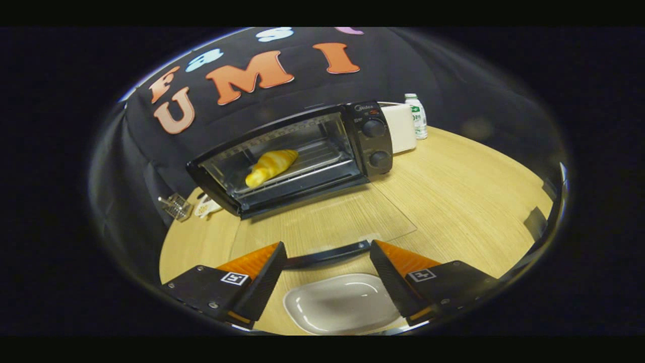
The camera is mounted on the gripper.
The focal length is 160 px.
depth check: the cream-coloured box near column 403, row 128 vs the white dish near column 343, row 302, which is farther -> cream-coloured box
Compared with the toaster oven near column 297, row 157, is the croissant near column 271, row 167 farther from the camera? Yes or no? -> no
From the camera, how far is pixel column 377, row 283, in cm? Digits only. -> 16.3
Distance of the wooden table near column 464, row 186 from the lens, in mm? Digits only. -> 252
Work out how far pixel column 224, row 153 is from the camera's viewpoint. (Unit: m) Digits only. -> 0.237
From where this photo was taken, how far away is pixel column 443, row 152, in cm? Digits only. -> 38.4
